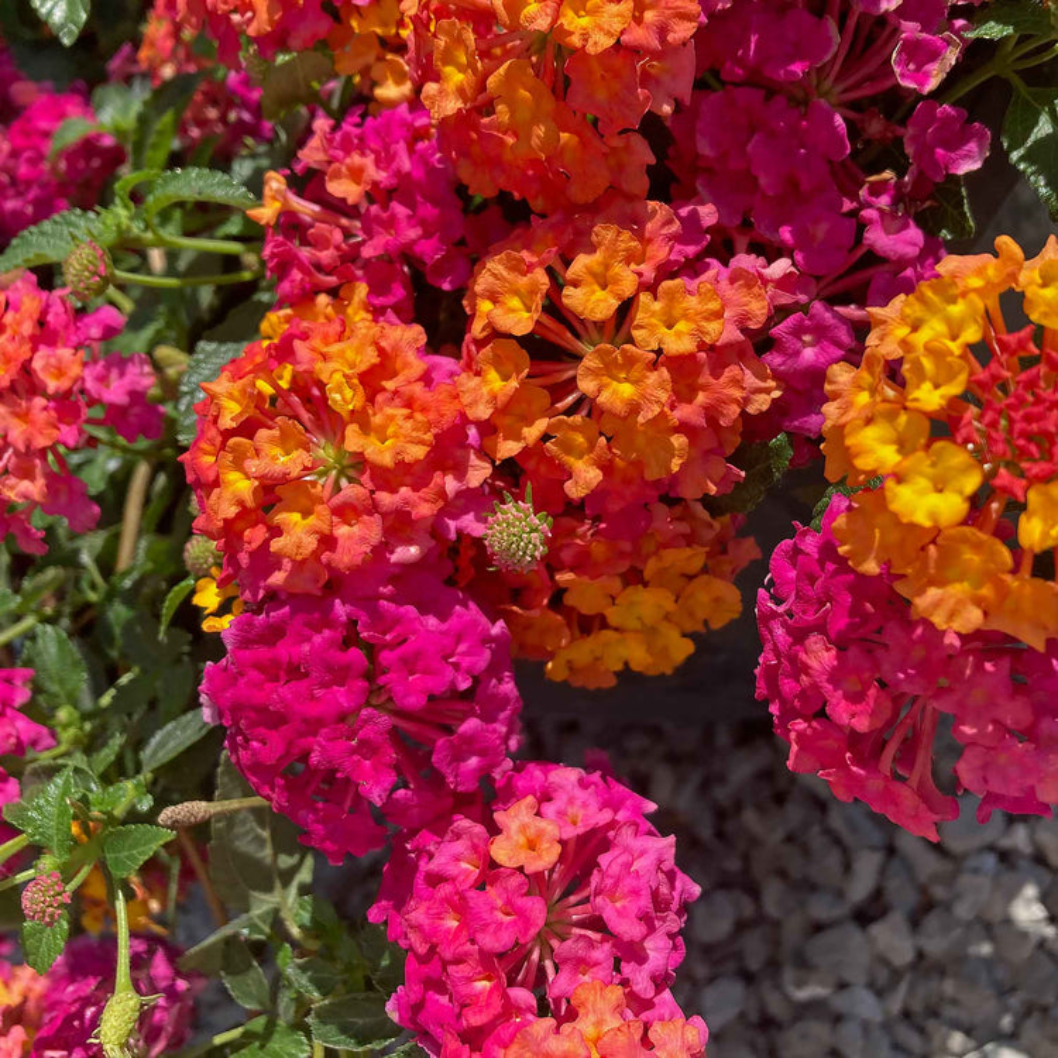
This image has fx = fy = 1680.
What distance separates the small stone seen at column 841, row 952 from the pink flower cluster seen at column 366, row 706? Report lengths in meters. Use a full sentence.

A string stretched from the small stone seen at column 841, row 952 to the pink flower cluster seen at column 366, row 706 would measure 0.125 m.

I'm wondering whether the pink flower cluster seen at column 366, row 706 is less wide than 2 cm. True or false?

false

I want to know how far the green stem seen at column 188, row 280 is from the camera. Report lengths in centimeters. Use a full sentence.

The green stem seen at column 188, row 280 appears at a camera distance of 29.4 cm.

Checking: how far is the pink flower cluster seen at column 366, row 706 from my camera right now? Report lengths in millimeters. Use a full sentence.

In this image, the depth of the pink flower cluster seen at column 366, row 706 is roughly 235 mm.

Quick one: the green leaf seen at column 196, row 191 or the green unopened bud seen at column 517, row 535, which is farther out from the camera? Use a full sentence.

Of the green unopened bud seen at column 517, row 535 and the green leaf seen at column 196, row 191, the more remote from the camera is the green leaf.

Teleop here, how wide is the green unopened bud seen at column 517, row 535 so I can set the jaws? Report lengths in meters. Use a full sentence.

Width-wise, the green unopened bud seen at column 517, row 535 comes in at 0.009 m.

